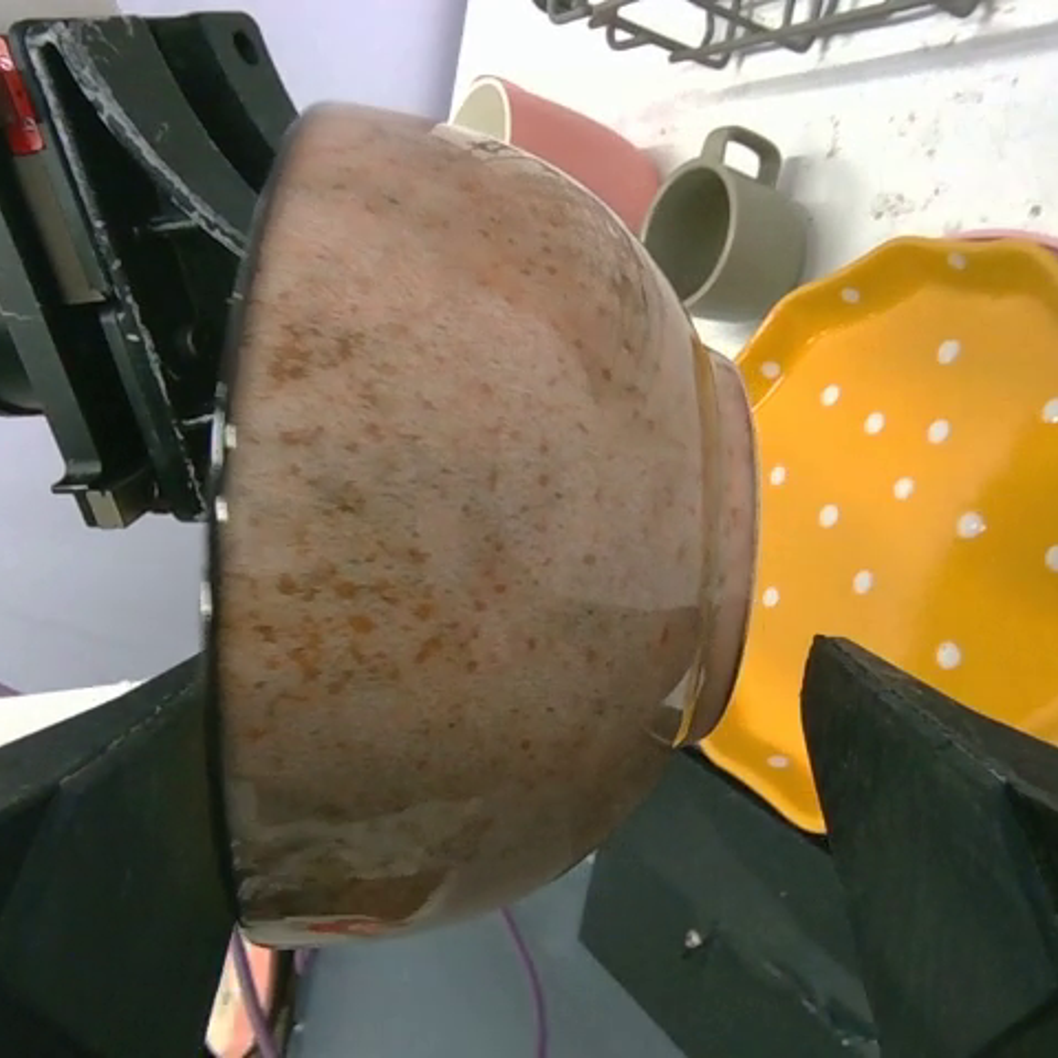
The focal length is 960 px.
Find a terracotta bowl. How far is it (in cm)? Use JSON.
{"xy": [481, 574], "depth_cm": 10.1}
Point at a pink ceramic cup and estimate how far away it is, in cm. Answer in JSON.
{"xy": [508, 111], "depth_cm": 46.1}
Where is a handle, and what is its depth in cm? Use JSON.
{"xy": [735, 133], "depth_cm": 41.4}
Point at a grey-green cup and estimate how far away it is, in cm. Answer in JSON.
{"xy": [728, 252], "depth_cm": 39.1}
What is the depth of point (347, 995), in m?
0.80
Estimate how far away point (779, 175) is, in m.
0.44
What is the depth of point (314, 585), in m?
0.10
